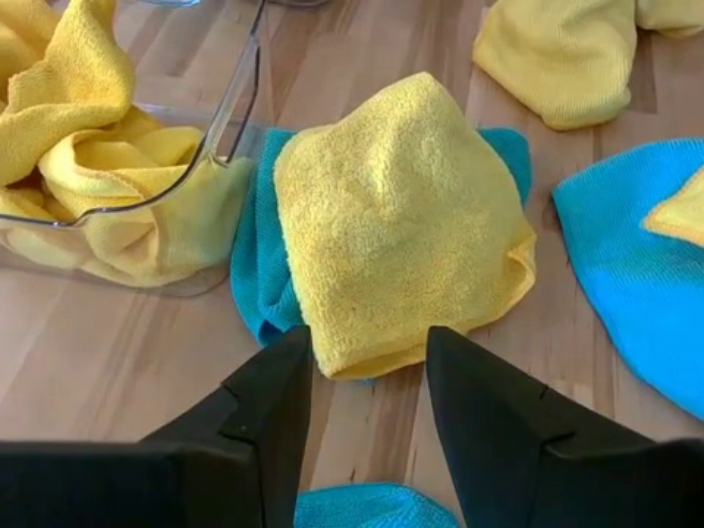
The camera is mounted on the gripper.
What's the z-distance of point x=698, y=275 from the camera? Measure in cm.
24.5 cm.

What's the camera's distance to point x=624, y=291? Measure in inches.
10.4 in.

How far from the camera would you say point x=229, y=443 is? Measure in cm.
5.6 cm.

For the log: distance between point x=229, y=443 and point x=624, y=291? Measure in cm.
26.3 cm.

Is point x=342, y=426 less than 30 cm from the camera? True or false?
True.

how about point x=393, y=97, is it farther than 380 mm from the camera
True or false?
False.

